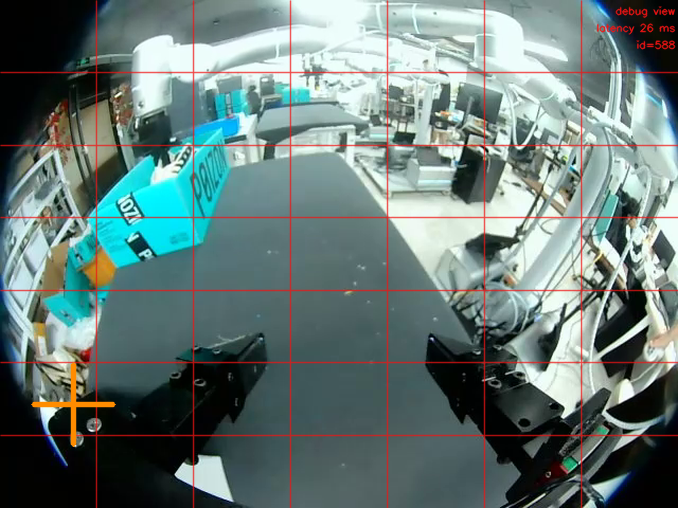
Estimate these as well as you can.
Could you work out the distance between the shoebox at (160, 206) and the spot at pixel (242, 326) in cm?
27.6

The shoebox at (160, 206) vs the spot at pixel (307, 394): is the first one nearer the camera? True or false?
false

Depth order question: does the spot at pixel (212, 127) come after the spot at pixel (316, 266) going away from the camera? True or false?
true

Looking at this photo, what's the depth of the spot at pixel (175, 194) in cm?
30.1

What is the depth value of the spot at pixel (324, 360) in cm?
25.7

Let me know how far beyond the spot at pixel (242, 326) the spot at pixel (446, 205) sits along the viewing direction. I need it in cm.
162.2

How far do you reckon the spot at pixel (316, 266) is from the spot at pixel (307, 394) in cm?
20.2

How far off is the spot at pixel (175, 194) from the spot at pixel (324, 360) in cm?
36.8

